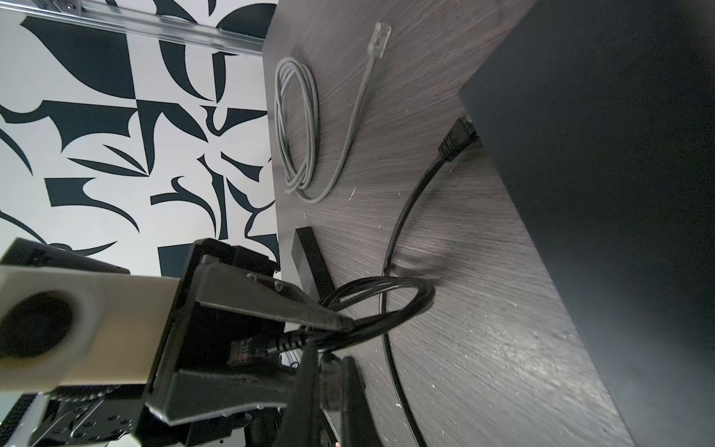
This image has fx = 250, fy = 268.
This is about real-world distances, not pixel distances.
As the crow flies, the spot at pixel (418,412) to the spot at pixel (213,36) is 81.1cm.
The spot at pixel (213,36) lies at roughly 61.8cm from the camera.
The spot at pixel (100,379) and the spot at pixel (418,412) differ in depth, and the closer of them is the spot at pixel (100,379).
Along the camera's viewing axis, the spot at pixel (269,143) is 72.9cm out.
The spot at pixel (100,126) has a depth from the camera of 56.4cm.
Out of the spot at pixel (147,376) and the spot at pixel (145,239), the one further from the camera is the spot at pixel (145,239).
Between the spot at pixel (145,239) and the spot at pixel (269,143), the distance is 39.0cm.
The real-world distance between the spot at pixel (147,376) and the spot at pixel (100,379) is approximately 2.2cm.
